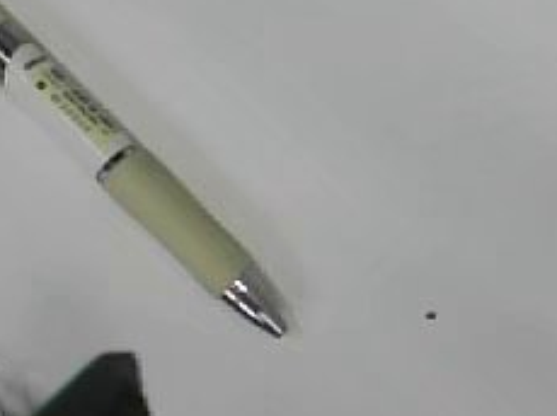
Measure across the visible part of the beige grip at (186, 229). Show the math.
Actual size ≈ 3.7 cm
Edge pixels: (119, 162), (237, 280)
Apparent size = √((237 - 119)² + (280 - 162)²) = 167 px
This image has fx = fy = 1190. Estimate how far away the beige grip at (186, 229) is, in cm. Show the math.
Depth = focal length × actual size / apparent size = 1190 × 3.7 / 167 = 26.4 cm
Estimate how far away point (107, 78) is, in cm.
27.8
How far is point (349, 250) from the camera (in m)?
0.274
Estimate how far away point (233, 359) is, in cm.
27.2
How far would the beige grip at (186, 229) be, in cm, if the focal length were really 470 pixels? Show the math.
Depth = focal length × actual size / apparent size = 470 × 3.7 / 167 = 10.4 cm
